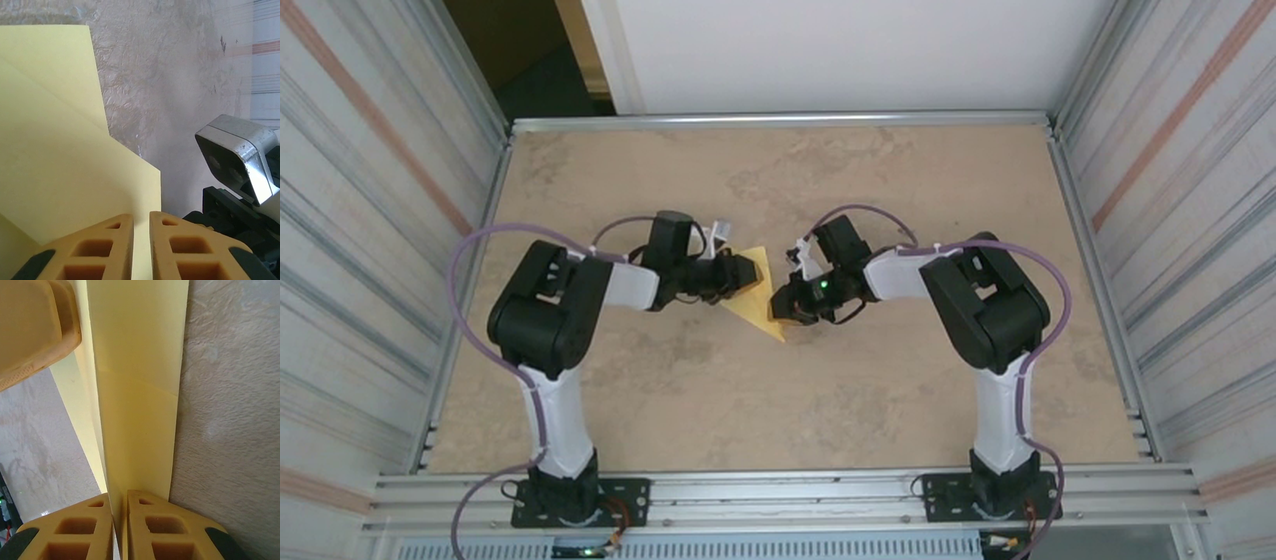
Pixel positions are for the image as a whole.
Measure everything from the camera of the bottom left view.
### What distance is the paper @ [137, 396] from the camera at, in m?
It's about 0.070 metres away.

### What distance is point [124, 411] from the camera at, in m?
It's about 0.072 metres away.

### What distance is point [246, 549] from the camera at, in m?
It's about 0.064 metres away.

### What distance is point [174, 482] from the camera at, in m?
It's about 0.079 metres away.

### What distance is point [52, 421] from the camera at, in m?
It's about 0.153 metres away.

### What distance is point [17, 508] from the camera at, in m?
It's about 0.361 metres away.

